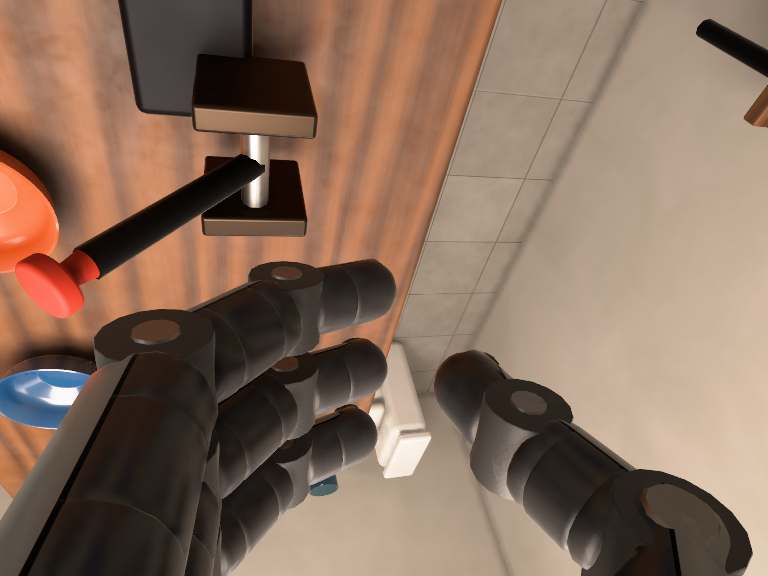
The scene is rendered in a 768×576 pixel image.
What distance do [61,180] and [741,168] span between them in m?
1.333

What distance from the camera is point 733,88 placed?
114.2 cm

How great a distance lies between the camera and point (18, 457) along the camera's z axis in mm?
936

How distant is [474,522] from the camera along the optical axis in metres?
2.294

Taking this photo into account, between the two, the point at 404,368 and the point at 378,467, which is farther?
the point at 378,467

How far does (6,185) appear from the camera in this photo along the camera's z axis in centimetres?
54.0

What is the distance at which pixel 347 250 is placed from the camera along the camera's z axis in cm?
72.7

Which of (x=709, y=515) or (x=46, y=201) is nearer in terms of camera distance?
(x=709, y=515)

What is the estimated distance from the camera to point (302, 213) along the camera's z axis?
1.597ft

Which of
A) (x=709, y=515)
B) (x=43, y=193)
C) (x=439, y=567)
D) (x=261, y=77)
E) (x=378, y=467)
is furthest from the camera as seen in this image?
(x=378, y=467)

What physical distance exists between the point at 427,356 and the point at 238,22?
2.165 metres

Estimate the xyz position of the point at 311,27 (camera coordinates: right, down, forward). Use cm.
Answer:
(-7.4, -26.4, 49.5)

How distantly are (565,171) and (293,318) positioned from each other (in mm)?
1818

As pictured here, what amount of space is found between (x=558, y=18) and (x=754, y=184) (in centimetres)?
68.4

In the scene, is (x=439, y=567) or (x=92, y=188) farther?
(x=439, y=567)

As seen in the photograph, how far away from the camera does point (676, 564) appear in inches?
2.83

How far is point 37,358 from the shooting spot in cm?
71.6

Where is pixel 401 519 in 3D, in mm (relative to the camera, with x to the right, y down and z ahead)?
(80, 1063, 2241)

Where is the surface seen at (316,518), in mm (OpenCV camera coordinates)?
(-301, 1027, 2173)

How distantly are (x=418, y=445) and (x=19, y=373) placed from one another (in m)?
1.557

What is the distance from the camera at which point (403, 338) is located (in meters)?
2.331

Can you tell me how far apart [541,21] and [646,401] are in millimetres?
1121

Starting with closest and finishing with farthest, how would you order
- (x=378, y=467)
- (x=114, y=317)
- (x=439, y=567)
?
(x=114, y=317)
(x=439, y=567)
(x=378, y=467)
